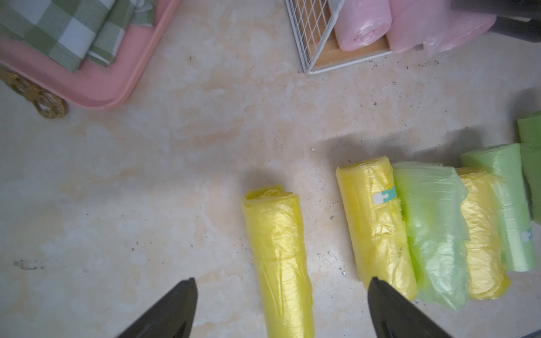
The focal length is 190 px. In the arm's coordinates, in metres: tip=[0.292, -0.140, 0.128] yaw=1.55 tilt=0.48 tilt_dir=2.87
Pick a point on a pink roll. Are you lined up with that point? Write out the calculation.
Pink roll: pixel (363, 22)
Spot straight below the gripper: (266, 240)
Offset right in the picture ≈ 0.081 m
Offset up in the picture ≈ 0.173 m
Picture right, in the arm's axes = (cos(yaw), sin(yaw)) = (cos(1.55), sin(1.55)) = (0.021, 1.000)
Picture up, in the arm's axes = (-sin(yaw), cos(yaw)) = (-1.000, 0.021)
Move = offset right × picture right + offset up × picture up = 0.081 × (0.021, 1.000) + 0.173 × (-1.000, 0.021) = (-0.171, 0.085) m
New position = tip + move = (0.292, -0.140) + (-0.171, 0.085) = (0.121, -0.055) m
Length of the move = √((-0.171)² + 0.085²) = 0.191 m
Lined up (within 0.02 m)? 0.191 ≥ 0.02, so no
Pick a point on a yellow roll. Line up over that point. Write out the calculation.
Yellow roll: pixel (271, 207)
Spot straight below the gripper: (266, 240)
Offset right in the picture ≈ 0.004 m
Offset up in the picture ≈ 0.027 m
Picture right, in the arm's axes = (cos(yaw), sin(yaw)) = (cos(1.55), sin(1.55)) = (0.021, 1.000)
Picture up, in the arm's axes = (-sin(yaw), cos(yaw)) = (-1.000, 0.021)
Move = offset right × picture right + offset up × picture up = 0.004 × (0.021, 1.000) + 0.027 × (-1.000, 0.021) = (-0.027, 0.005) m
New position = tip + move = (0.292, -0.140) + (-0.027, 0.005) = (0.265, -0.135) m
Length of the move = √((-0.027)² + 0.005²) = 0.027 m
Lined up to begin with (within 0.02 m)? 0.027 ≥ 0.02, so no
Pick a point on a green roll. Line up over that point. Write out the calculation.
Green roll: pixel (431, 189)
Spot straight below the gripper: (266, 240)
Offset right in the picture ≈ 0.145 m
Offset up in the picture ≈ 0.041 m
Picture right, in the arm's axes = (cos(yaw), sin(yaw)) = (cos(1.55), sin(1.55)) = (0.021, 1.000)
Picture up, in the arm's axes = (-sin(yaw), cos(yaw)) = (-1.000, 0.021)
Move = offset right × picture right + offset up × picture up = 0.145 × (0.021, 1.000) + 0.041 × (-1.000, 0.021) = (-0.038, 0.146) m
New position = tip + move = (0.292, -0.140) + (-0.038, 0.146) = (0.254, 0.006) m
Length of the move = √((-0.038)² + 0.146²) = 0.151 m
Lined up to begin with (within 0.02 m)? 0.151 ≥ 0.02, so no
